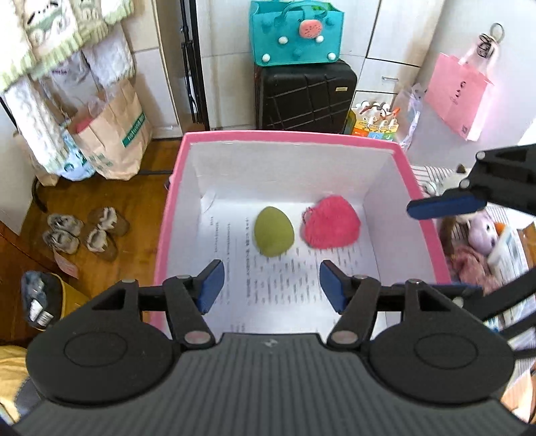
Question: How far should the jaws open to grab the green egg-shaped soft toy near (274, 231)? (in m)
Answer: about 0.042 m

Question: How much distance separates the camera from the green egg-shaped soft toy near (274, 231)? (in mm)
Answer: about 248 mm

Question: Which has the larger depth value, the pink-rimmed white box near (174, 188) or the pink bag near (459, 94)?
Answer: the pink bag

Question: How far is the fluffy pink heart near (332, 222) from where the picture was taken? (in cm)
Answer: about 25.4 cm

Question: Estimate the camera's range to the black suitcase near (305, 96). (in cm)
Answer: about 79.0 cm

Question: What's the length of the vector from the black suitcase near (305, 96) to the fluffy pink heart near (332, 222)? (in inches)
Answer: about 26.2 in

